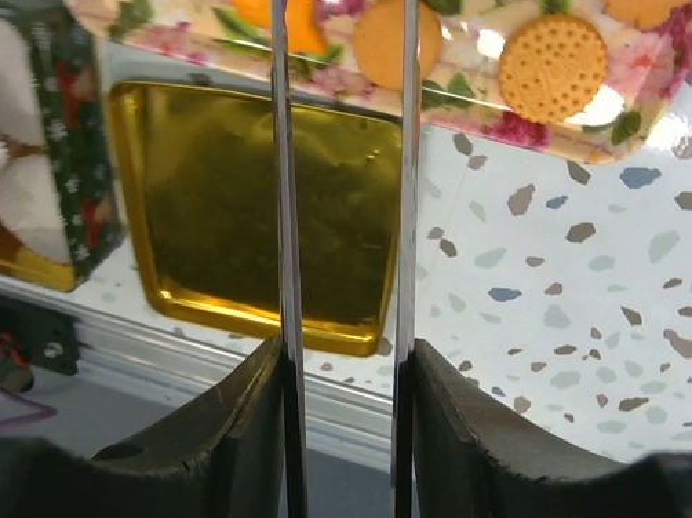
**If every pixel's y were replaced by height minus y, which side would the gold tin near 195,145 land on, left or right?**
Left

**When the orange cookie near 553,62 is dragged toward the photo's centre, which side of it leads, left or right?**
Left

